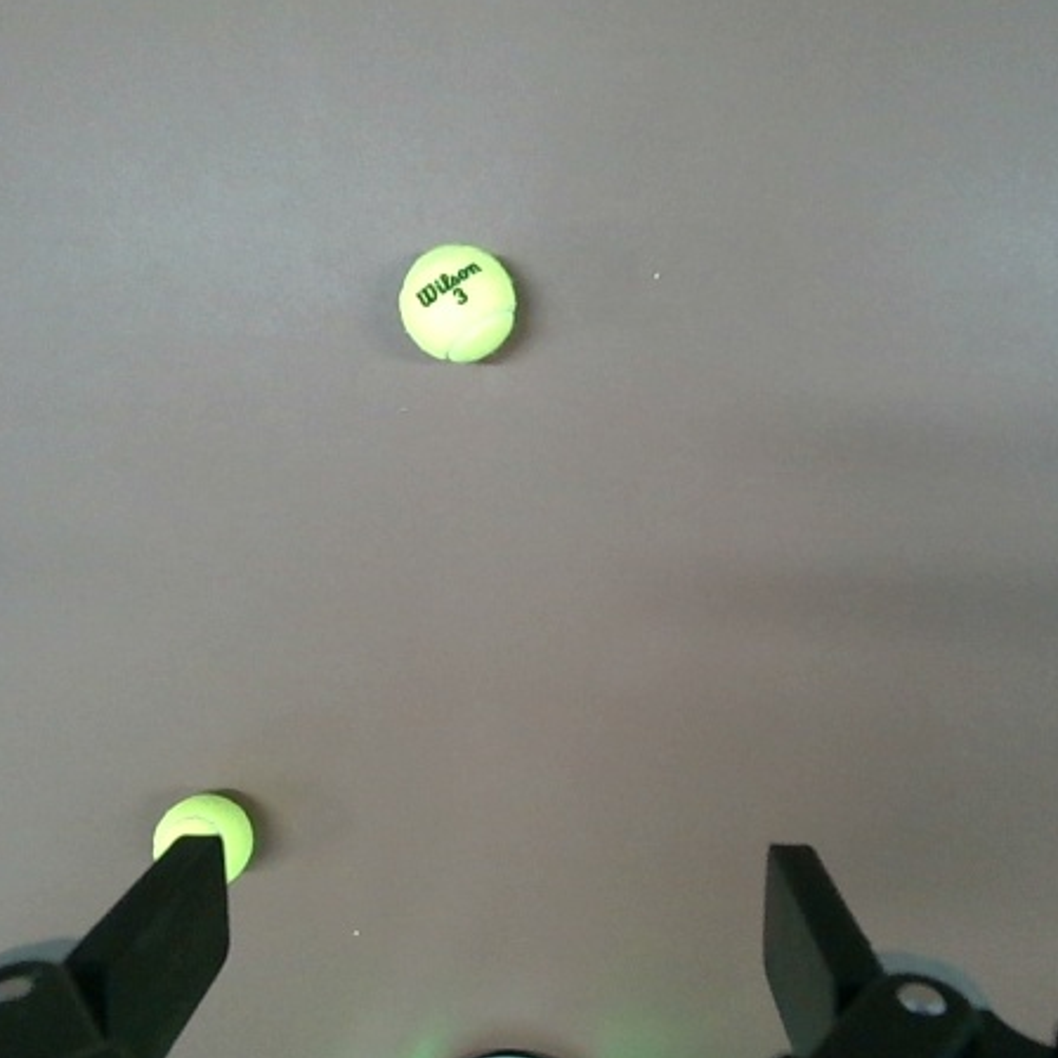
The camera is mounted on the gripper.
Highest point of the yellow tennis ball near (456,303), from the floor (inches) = 2.3
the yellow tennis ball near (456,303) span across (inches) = 2.7
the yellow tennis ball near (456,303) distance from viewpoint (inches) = 20.8
